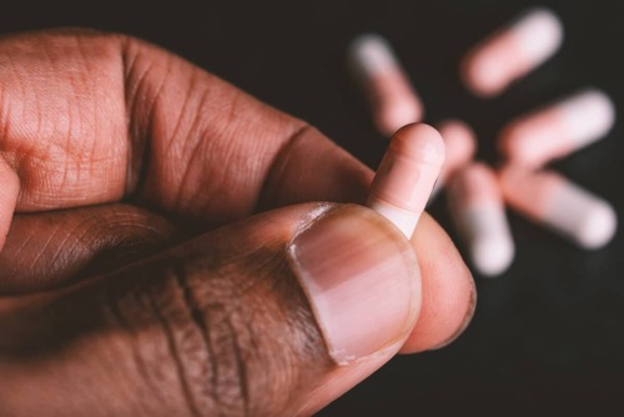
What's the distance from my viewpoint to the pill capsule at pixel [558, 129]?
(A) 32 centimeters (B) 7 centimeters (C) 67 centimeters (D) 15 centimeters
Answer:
(D) 15 centimeters
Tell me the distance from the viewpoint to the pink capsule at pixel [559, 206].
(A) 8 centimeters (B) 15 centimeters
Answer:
(B) 15 centimeters
